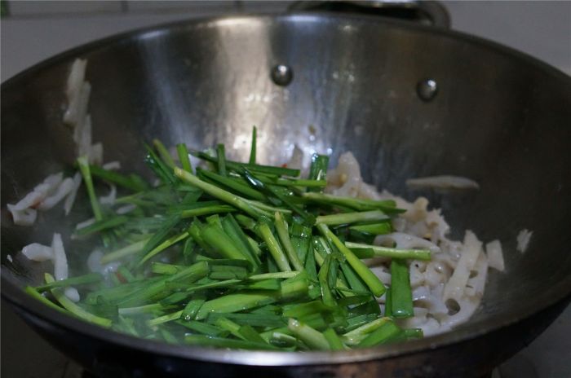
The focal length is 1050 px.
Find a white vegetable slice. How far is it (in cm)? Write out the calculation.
Position in the image: (442, 182)
Edge pixels: (406, 182), (479, 185)
Size in the image = sqrt((479 - 406)^2 + (185 - 182)^2) = 73 px
Physical size ≈ 4.8 cm
Depth = focal length * physical size / size in the image = 1050 * 4.8 / 73 = 69.0 cm
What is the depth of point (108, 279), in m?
0.611
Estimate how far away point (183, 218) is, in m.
0.610
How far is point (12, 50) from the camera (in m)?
0.829
